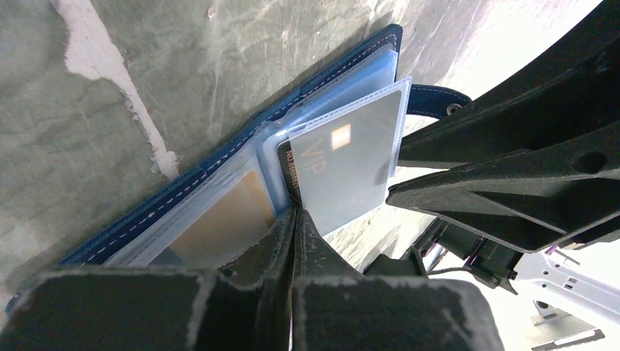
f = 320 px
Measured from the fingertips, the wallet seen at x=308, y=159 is 3.6 centimetres away.
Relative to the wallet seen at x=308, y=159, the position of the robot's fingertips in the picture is lower.
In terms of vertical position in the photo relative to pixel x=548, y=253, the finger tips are further up.
